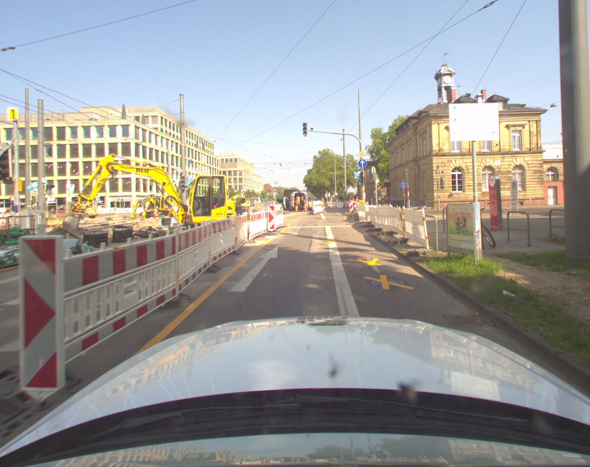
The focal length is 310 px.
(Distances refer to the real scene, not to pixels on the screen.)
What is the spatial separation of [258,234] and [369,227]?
16.4 ft

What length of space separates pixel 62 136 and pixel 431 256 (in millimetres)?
82877

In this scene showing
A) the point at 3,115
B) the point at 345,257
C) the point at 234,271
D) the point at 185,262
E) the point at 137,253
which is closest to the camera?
the point at 137,253

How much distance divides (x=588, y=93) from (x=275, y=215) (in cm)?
1079

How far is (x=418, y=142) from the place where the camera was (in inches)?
1461

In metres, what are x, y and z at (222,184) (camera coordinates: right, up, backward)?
(-2.97, 2.02, -13.16)

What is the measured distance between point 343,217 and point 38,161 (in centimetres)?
7426

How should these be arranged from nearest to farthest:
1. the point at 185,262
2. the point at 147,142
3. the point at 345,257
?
the point at 185,262 → the point at 345,257 → the point at 147,142

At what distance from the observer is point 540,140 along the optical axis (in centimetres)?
3137

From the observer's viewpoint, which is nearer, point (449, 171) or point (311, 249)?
point (311, 249)

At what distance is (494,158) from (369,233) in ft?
91.6

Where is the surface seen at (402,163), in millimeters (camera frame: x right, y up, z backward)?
(15595, 9876, -43447)

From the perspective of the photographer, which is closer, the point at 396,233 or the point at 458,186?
the point at 396,233

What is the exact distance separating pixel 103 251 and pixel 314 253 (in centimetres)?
632

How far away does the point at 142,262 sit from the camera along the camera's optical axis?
4006 mm

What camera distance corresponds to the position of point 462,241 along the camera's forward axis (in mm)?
5983

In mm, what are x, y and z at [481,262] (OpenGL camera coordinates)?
(3477, -523, -5684)

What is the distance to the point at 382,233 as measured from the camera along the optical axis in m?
11.8

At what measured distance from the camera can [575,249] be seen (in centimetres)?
547

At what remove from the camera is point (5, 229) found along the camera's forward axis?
34.5ft

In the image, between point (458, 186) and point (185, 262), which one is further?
point (458, 186)

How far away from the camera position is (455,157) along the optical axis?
32271 millimetres

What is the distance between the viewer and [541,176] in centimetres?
3173
